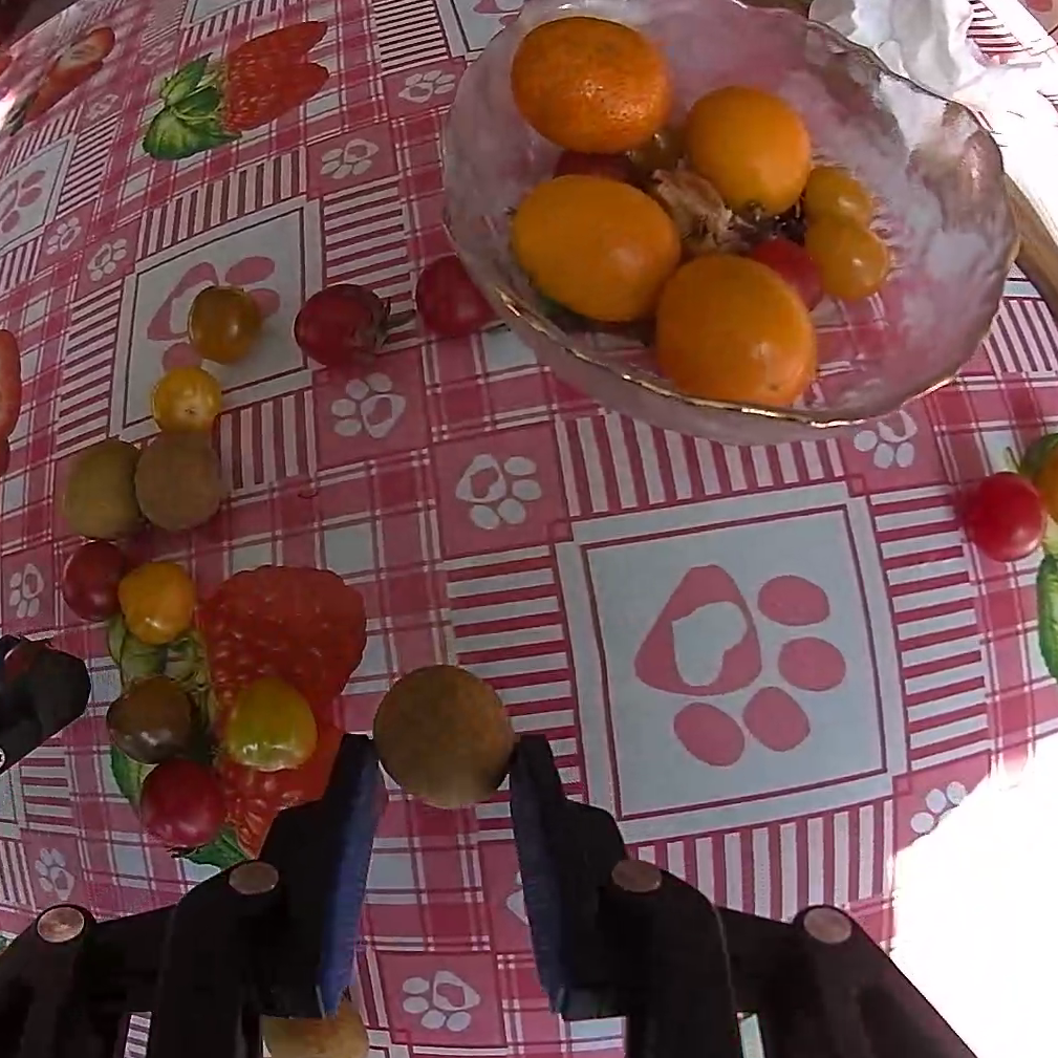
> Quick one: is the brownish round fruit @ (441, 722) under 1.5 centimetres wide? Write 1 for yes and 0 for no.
0
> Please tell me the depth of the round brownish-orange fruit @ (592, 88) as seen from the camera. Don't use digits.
Ten centimetres
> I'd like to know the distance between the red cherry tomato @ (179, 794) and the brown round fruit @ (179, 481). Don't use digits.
Eight centimetres
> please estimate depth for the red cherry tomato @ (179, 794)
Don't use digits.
Fourteen centimetres
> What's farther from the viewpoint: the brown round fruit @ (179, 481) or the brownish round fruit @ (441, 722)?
The brown round fruit
